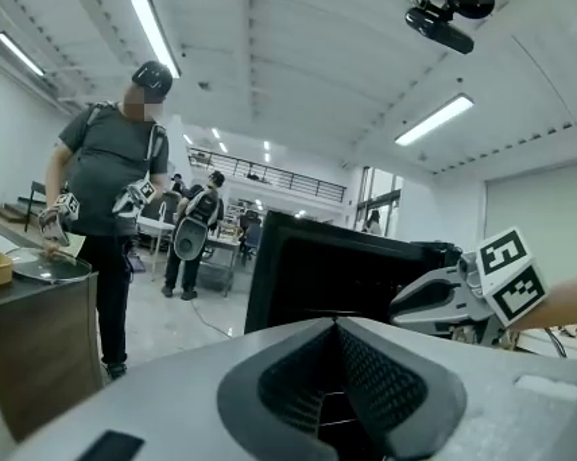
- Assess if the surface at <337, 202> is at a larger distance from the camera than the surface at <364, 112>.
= Yes.
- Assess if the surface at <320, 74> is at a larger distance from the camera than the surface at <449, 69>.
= Yes.
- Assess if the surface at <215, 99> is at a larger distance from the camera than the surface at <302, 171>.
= No.
